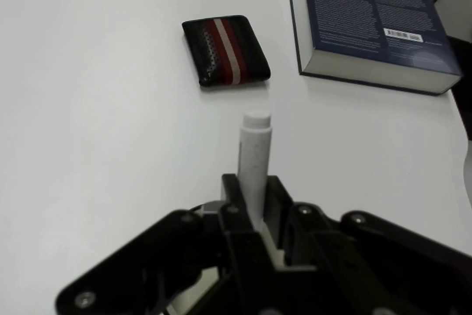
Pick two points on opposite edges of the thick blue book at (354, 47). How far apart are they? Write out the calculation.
Actual size ≈ 20.8 cm
Edge pixels: (296, 47), (450, 47)
Apparent size = 450 - 296 = 154 px
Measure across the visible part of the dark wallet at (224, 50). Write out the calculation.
Actual size ≈ 8.7 cm
Edge pixels: (192, 56), (259, 45)
Apparent size = √((259 - 192)² + (56 - 45)²) = 68 px
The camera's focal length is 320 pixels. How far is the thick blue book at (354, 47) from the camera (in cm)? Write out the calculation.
Distance = focal length × actual size / apparent size = 320 × 20.8 / 154 = 43.2 cm
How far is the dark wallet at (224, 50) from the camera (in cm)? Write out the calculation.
Distance = focal length × actual size / apparent size = 320 × 8.7 / 68 = 40.9 cm
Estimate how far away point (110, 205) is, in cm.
30.9
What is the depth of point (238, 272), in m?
0.086
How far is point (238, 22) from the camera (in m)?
0.423
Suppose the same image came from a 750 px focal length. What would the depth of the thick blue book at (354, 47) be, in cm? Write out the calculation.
Distance = focal length × actual size / apparent size = 750 × 20.8 / 154 = 101.3 cm
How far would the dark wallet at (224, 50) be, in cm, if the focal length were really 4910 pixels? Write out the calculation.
Distance = focal length × actual size / apparent size = 4910 × 8.7 / 68 = 628.2 cm
